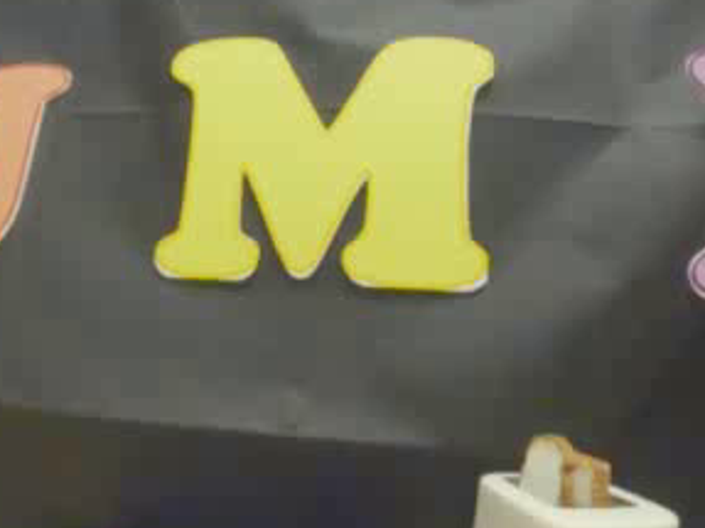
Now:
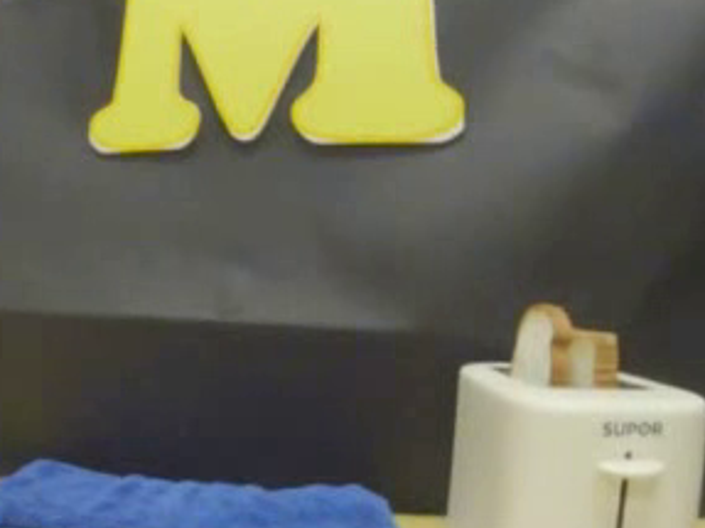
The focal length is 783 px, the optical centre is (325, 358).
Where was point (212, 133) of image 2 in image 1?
[270, 269]
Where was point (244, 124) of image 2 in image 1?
[299, 263]
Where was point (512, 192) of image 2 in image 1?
[523, 334]
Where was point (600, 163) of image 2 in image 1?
[595, 311]
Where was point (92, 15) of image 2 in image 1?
[153, 141]
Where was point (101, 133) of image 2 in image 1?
[166, 259]
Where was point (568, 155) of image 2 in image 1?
[570, 305]
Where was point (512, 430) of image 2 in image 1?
out of view
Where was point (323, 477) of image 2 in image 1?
out of view
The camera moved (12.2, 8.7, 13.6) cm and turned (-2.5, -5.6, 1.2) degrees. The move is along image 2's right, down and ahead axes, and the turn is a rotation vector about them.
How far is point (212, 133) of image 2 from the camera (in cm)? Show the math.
Same point in image 1: (270, 269)
Lens distortion: too large to triangulate
Depth ≈ 68.1 cm
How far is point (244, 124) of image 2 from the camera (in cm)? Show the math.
Same point in image 1: (299, 263)
Lens distortion: too large to triangulate
Depth ≈ 67.2 cm
